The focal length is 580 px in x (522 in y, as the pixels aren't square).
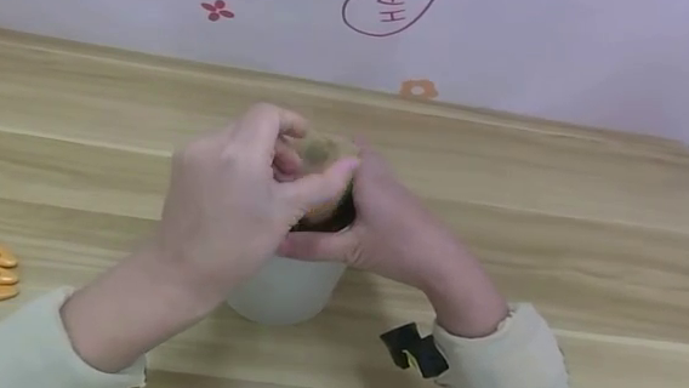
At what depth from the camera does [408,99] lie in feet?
2.286

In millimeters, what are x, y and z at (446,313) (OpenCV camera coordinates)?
(57, 75, 341)

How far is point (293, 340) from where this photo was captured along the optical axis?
462 millimetres

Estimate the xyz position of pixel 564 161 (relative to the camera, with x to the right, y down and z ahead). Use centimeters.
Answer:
(25.1, -4.2, 68.3)

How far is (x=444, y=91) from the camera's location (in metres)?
0.686

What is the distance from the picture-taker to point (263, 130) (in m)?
0.271

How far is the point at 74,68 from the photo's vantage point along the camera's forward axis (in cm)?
58.2

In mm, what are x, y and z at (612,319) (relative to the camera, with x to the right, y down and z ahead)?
(249, 129, 576)

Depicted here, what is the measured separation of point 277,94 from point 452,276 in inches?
15.16

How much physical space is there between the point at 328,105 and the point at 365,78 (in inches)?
2.38

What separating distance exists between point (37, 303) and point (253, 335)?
202 mm

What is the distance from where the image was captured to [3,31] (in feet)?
1.916

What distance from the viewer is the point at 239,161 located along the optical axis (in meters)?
0.258

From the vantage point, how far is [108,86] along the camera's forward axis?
58.4 cm

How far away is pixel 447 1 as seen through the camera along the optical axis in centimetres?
56.5
